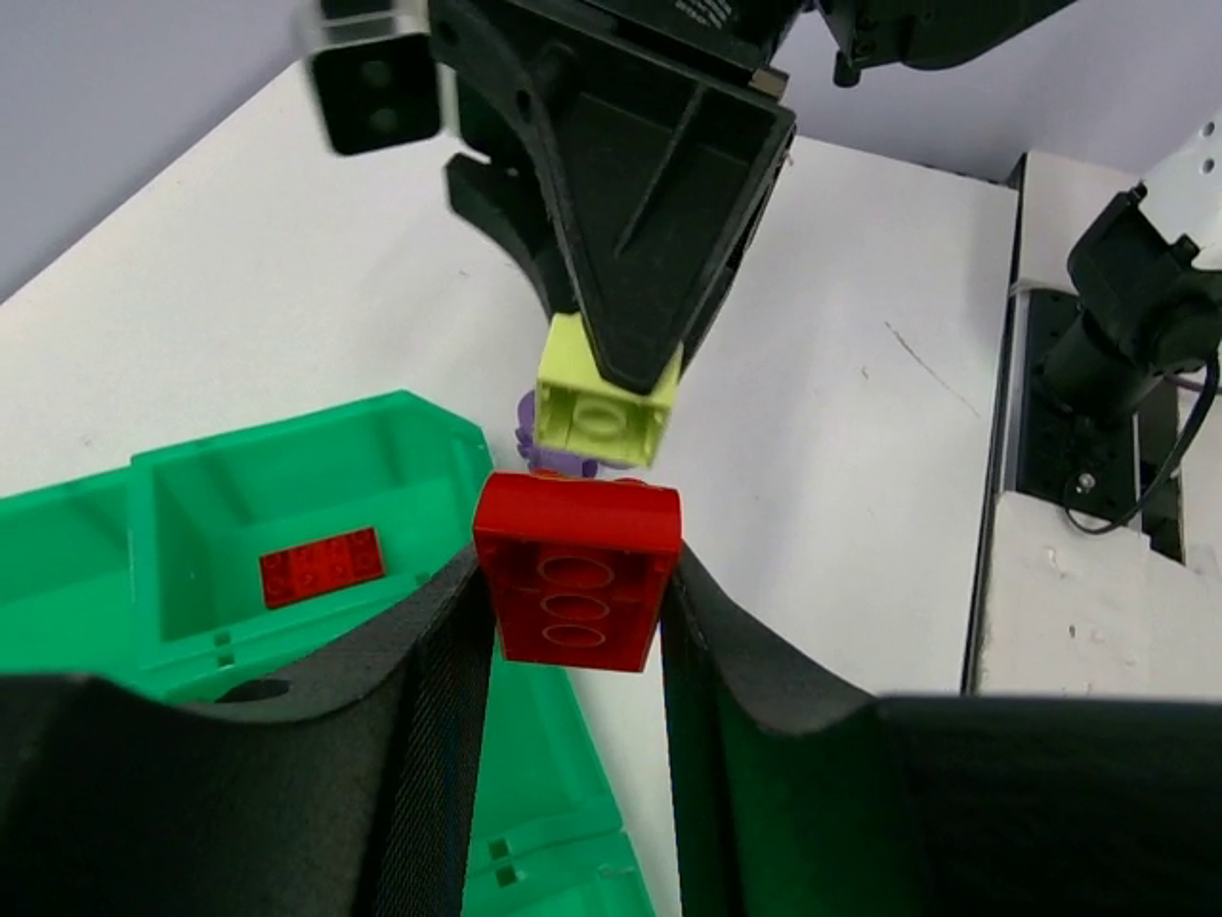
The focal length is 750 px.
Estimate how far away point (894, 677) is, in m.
0.411
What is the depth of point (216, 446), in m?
0.382
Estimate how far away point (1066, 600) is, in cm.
43.5
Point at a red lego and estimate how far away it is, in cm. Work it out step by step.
Position in the image: (579, 554)
Edge pixels: (482, 565), (667, 579)
Size in the image = sqrt((667 - 482)^2 + (579 - 565)^2) = 186 px
Actual size: about 3.1 cm
Depth = focal length * actual size / size in the image = 750 * 3.1 / 186 = 12.5 cm
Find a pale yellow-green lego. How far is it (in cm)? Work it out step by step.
Position in the image: (587, 415)
Edge pixels: (539, 375), (670, 411)
Size in the image = sqrt((670 - 539)^2 + (411 - 375)^2) = 136 px
Actual size: about 3.1 cm
Depth = focal length * actual size / size in the image = 750 * 3.1 / 136 = 17.1 cm
